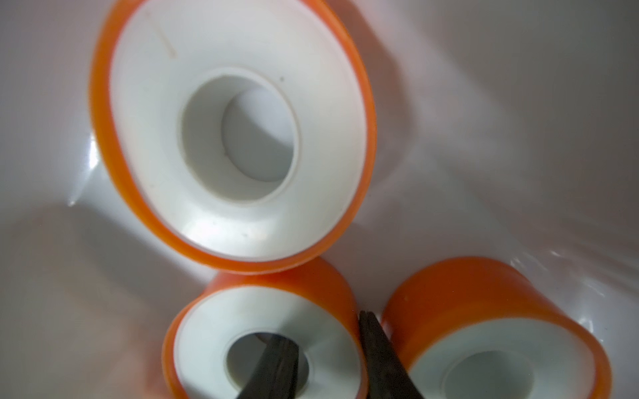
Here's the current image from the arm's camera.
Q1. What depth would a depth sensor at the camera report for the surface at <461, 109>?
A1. Depth: 7.8 cm.

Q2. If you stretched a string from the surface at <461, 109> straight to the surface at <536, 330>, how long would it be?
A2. I'd say 6.9 cm.

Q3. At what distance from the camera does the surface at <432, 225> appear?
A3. The camera is 9.0 cm from the surface at <432, 225>.

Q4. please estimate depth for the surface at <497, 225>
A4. Approximately 8.7 cm.

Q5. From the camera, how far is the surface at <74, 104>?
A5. About 7.2 cm from the camera.

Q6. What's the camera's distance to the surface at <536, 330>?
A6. That's 6.8 cm.

